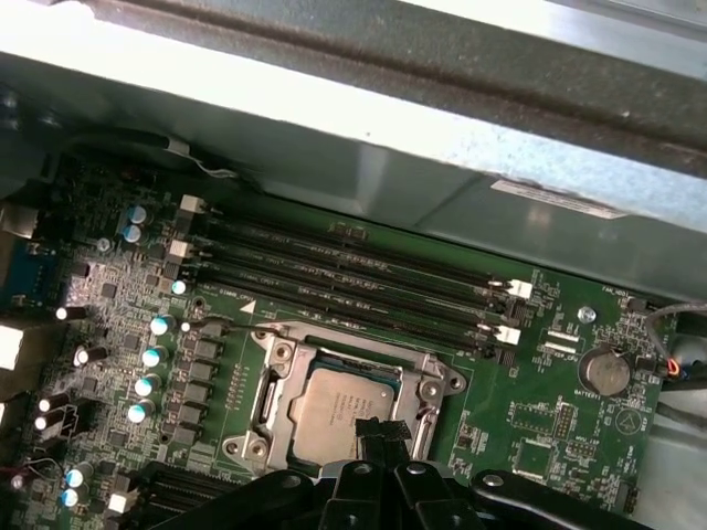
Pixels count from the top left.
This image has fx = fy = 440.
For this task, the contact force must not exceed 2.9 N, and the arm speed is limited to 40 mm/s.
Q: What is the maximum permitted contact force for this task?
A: 2.9 N
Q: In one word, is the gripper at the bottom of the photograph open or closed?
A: Closed
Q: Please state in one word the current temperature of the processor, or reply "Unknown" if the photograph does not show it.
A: Unknown
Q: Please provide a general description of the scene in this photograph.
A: The photograph shows a green circuit board mounted inside a metal enclosure. A processor sits within a silver metal frame, with long black slots, capacitors and a round coin-type battery elsewhere on the board. A black robotic gripper extends into view from the bottom edge.
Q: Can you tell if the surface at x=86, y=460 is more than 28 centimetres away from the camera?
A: No
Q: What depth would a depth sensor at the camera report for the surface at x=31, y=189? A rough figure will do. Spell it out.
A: Eighteen centimetres
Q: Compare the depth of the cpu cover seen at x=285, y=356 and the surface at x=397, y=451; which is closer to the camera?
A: The surface at x=397, y=451
